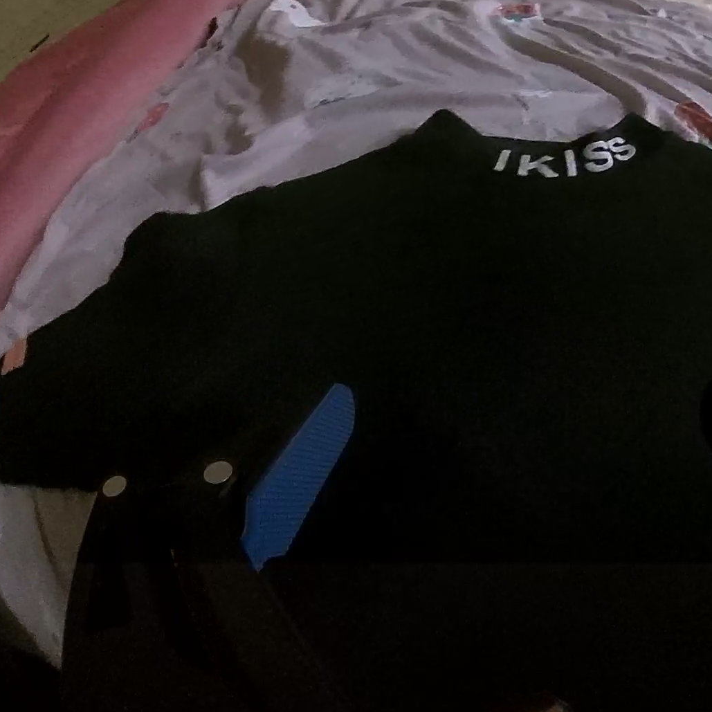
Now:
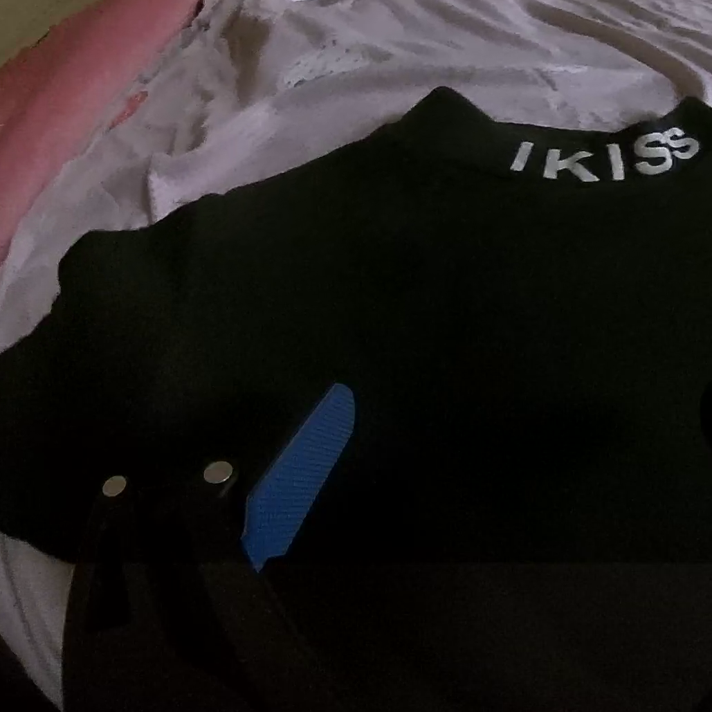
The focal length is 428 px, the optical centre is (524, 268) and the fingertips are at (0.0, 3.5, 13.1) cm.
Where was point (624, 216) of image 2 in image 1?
[582, 206]
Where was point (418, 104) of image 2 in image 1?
[426, 122]
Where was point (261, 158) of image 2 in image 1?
[301, 160]
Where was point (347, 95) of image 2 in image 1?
[367, 113]
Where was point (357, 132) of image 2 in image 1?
[380, 141]
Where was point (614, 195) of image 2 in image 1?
[572, 188]
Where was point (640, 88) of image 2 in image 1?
[594, 107]
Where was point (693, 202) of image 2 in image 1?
[637, 194]
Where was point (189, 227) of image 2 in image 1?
[245, 212]
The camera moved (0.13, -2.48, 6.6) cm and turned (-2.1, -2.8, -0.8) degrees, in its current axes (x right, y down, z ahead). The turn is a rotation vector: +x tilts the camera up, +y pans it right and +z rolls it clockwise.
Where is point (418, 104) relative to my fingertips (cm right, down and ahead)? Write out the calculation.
In image 1: (426, 122)
Lens distortion: noticeable, but triangulation still works here
With the camera's turn undone = (426, 122) rotated by (2.1, 2.8, 0.8) degrees = (449, 105)
Disparity in x = 449 - 418 = 31 px
Pixels from centre = 449 - 524 = -75 px
Depth = (focal length * move right - pixels from centre * move ahead) / disparity = (428 * 0.13 - (-75) * 6.6) / 31 = (55.64 - (-495)) / 31 = 550.64 / 31 = 17.8 cm
Right of the camera: about -4.7 cm
Down from the camera: about -7.3 cm
From the fingertips = (right, down, depth) - fingertips = (-4.7, -7.3, 17.8) - (0.0, 3.5, 13.1) = (-4.7, -10.8, 4.7) cm
Would the fingertips close on that exact spot? no
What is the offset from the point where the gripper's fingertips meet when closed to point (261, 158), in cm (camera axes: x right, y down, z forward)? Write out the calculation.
In image 1: (301, 160)
Lens distortion: too large to triangulate
Depth by eye: about 18.4 cm
Right of the camera: about -13.5 cm
Down from the camera: about -5.6 cm
From the fingertips = (right, down, depth) - fingertips = (-13.5, -5.6, 18.4) - (0.0, 3.5, 13.1) = (-13.5, -9.1, 5.3) cm
Would the fingertips close on that exact spot? no
